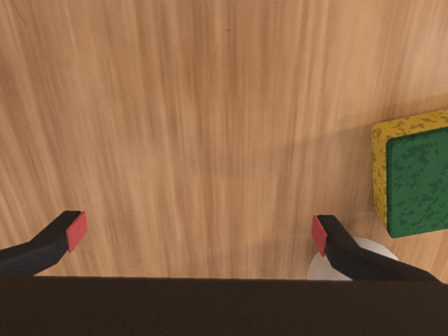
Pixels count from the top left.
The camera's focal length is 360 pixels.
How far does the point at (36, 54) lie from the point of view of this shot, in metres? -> 0.178 m
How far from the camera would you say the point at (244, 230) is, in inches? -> 9.2 in
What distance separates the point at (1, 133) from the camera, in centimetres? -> 19.8 cm
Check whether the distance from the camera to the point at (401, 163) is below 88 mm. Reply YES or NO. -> NO
